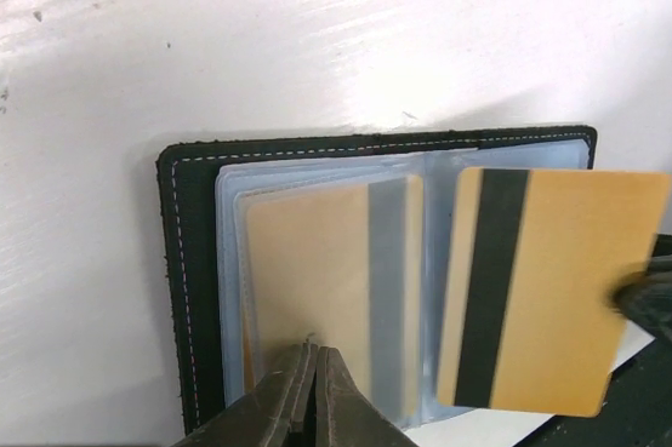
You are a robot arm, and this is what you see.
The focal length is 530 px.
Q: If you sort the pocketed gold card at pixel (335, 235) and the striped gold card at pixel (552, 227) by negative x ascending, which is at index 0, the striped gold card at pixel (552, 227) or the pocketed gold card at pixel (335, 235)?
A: The striped gold card.
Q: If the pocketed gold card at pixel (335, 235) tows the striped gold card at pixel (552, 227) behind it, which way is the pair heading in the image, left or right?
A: Left.
